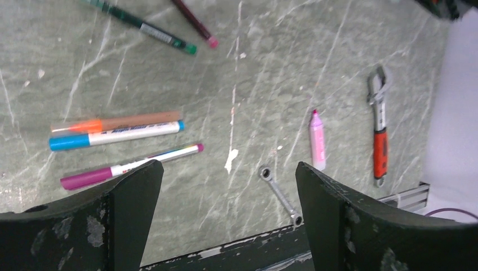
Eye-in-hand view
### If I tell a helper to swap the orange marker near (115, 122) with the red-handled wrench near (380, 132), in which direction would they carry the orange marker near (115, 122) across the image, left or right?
right

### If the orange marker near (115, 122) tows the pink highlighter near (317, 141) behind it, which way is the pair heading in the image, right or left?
left

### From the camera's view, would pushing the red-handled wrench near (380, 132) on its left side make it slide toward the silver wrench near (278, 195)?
no

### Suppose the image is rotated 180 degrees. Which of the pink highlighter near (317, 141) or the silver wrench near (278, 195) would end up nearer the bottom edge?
the pink highlighter

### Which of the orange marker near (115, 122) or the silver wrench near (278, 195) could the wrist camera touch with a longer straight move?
the silver wrench

